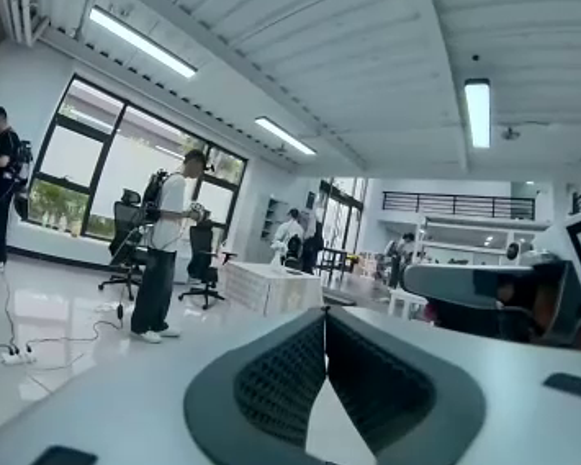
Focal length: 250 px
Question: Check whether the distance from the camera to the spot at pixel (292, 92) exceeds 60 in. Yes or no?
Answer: Yes

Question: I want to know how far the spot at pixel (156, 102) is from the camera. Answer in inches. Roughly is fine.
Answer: Approximately 128 in

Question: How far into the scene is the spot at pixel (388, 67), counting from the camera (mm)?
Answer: Approximately 1777 mm

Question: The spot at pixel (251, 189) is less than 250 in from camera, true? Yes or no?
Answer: Yes

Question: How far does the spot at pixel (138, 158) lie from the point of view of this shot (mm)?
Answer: Approximately 3376 mm

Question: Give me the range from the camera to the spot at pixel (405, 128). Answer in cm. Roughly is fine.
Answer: Approximately 265 cm

